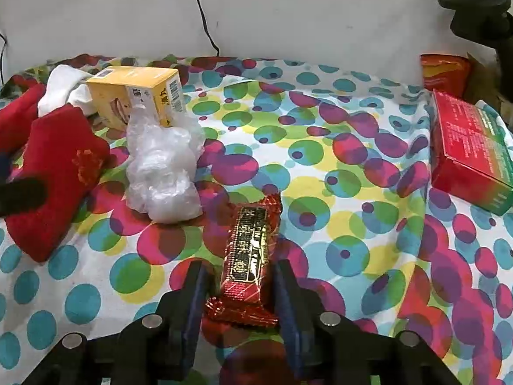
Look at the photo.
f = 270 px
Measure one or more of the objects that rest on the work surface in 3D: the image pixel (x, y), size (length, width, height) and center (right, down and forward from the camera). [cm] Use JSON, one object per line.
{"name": "crumpled clear plastic bag", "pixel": [161, 168], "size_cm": [7.6, 4.2, 4.1], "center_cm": [-5.2, -2.0, 15.2]}

